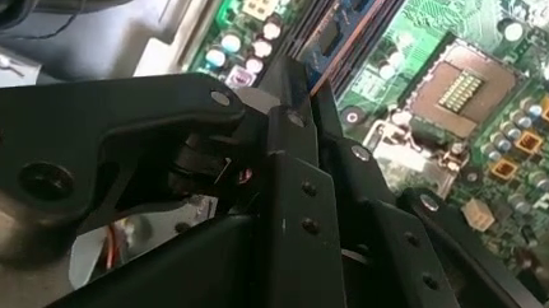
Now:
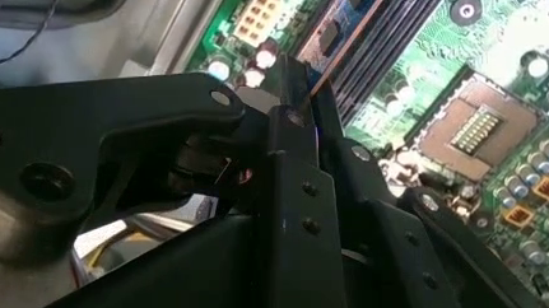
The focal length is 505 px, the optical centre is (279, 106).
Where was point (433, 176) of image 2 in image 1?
[425, 134]
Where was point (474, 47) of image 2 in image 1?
[455, 16]
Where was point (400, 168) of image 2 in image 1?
[395, 128]
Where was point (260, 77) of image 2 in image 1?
[267, 47]
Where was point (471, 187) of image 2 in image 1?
[460, 144]
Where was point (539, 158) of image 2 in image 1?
[519, 115]
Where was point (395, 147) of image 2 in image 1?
[390, 108]
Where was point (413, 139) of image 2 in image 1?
[405, 100]
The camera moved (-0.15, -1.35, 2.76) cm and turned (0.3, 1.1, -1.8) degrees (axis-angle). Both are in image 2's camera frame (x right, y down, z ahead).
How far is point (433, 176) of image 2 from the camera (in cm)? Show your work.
In image 1: (425, 134)
Lens distortion: small
Corrected for the turn = (425, 134) rotated by (-0.3, -1.1, 1.8) degrees = (414, 141)
Shift in y = 141 - 176 = -35 px
Pixels from centre = 141 - 106 = 35 px
Depth = (focal length * move down - pixels from centre * move ahead) / shift = (505 * (-1.35) - 35 * 2.76) / (-35) = (-681.75 - 96.6) / (-35) = -778.35 / (-35) = 22.2 cm
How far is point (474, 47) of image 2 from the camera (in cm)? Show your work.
In image 1: (455, 16)
Lens distortion: small
Corrected for the turn = (455, 16) rotated by (-0.3, -1.1, 1.8) degrees = (447, 25)
Shift in x = 447 - 474 = -27 px
Pixels from centre = 447 - 279 = 168 px
Depth = (focal length * move right - pixels from centre * move ahead) / shift = (505 * (-0.15) - 168 * 2.76) / (-27) = (-75.75 - 463.68) / (-27) = -539.43 / (-27) = 20.0 cm
